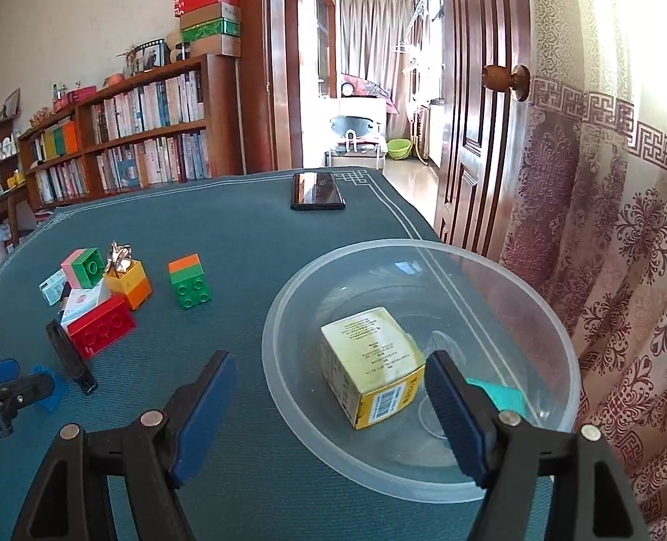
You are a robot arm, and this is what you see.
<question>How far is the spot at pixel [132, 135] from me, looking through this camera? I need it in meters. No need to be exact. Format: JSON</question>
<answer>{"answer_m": 1.07}</answer>
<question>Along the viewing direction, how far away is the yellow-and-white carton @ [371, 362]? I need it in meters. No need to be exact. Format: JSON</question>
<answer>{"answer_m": 0.16}</answer>
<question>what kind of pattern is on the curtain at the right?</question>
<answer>it has ornate reddish floral motifs with a greek key style band near the top.</answer>
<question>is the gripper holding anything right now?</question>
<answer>no, its jaws are open and there's nothing gripped between them.</answer>
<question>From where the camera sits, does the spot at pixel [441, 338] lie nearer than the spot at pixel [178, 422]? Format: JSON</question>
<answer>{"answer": false}</answer>
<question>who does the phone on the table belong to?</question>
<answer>i can't tell from the photo who owns the phone.</answer>
